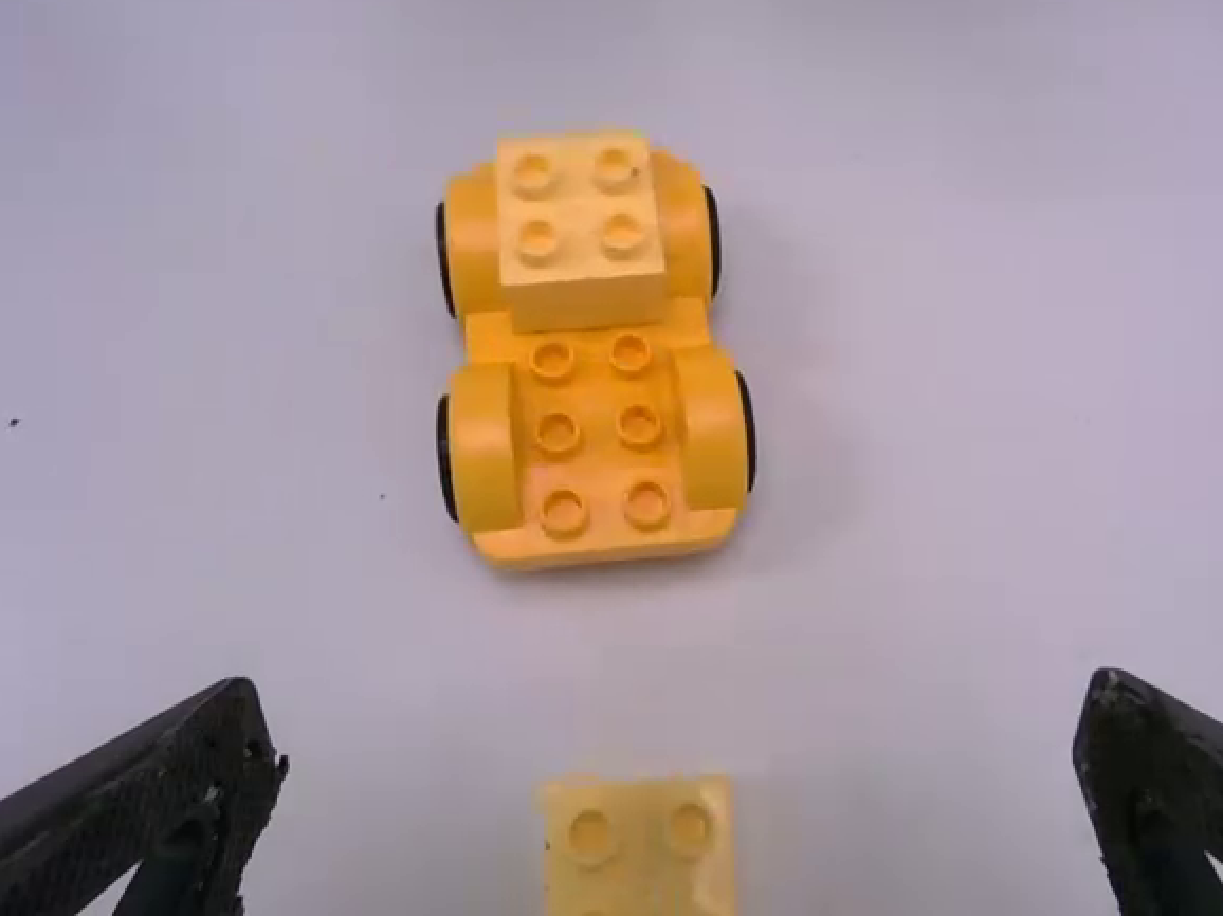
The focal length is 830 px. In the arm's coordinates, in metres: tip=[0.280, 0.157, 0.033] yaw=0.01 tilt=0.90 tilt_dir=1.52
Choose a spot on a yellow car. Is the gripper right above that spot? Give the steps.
Yellow car: pixel (599, 383)
Spot straight below the gripper: (647, 761)
Error right in the image ≈ -0.011 m
Error up in the image ≈ 0.070 m
Image right, in the arm's axes = (cos(yaw), sin(yaw)) = (cos(0.01), sin(0.01)) = (1.000, 0.010)
Image up, in the arm's axes = (-sin(yaw), cos(yaw)) = (-0.010, 1.000)
Move = error right * image right + error up * image up = -0.011 * (1.000, 0.010) + 0.070 * (-0.010, 1.000) = (-0.012, 0.070) m
Goal = tip + move = (0.280, 0.157) + (-0.012, 0.070) = (0.268, 0.227) m
Distance to move = sqrt((-0.012)^2 + 0.070^2) = 0.071 m
Lined up (within 0.02 m)? 0.071 >= 0.02, so no
